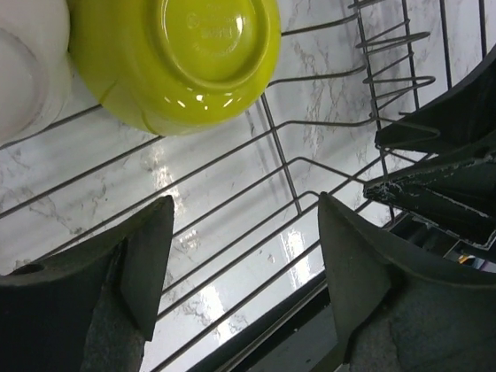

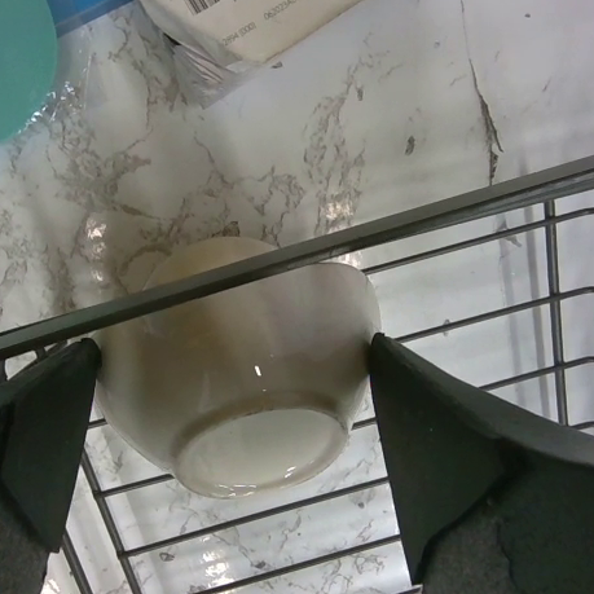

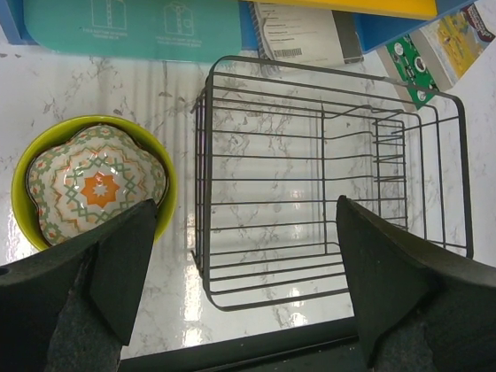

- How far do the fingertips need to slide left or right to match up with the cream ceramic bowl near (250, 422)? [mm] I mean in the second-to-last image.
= right by 5
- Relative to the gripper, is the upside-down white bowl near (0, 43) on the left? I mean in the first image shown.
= yes
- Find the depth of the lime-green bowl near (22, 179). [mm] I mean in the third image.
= 245
